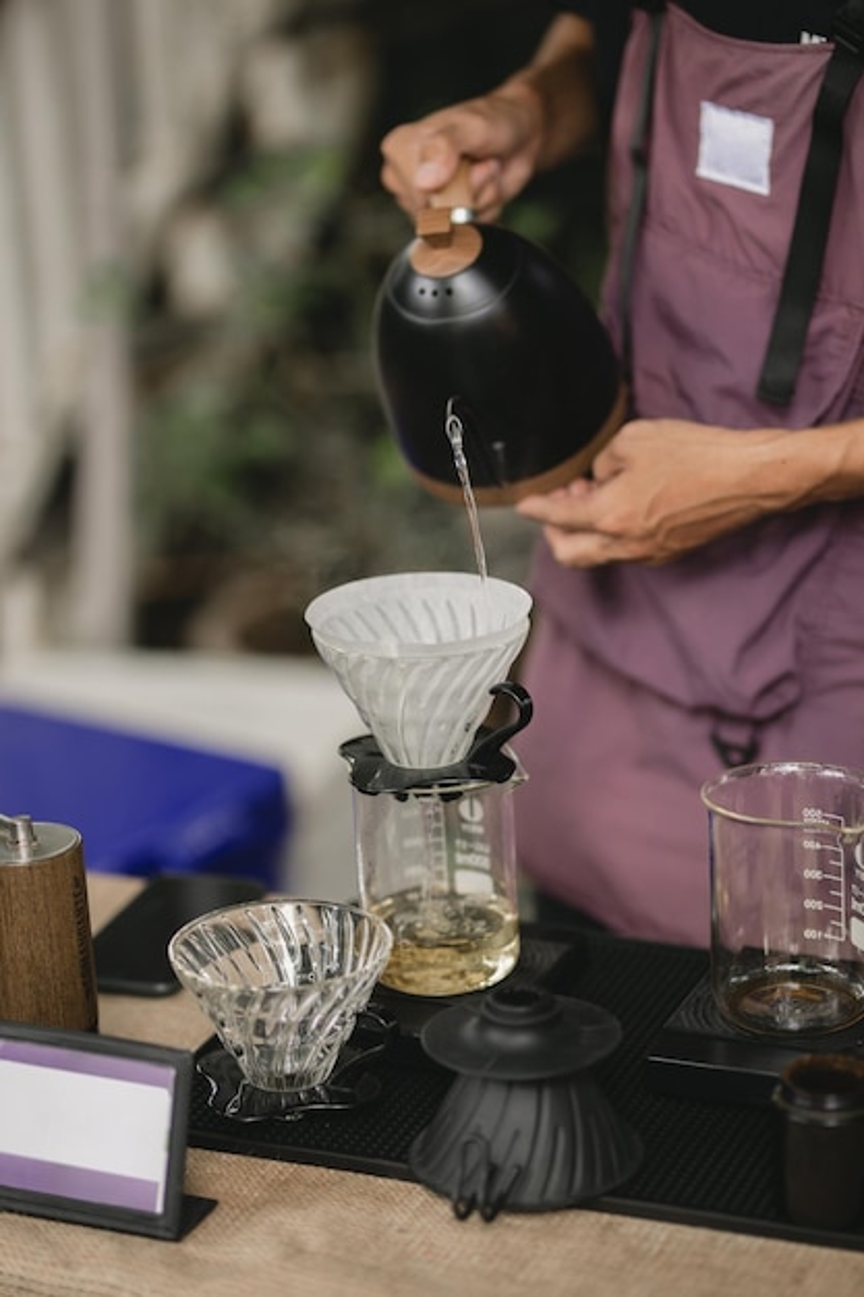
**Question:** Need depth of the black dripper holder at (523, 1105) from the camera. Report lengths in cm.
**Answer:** 138.2

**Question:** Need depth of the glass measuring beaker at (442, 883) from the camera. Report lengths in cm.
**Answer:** 160.7

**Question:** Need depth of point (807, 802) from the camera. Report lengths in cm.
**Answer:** 156.9

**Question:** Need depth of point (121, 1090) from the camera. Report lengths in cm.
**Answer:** 140.9

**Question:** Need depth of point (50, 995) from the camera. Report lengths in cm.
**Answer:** 153.9

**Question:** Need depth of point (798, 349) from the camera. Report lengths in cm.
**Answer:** 173.9

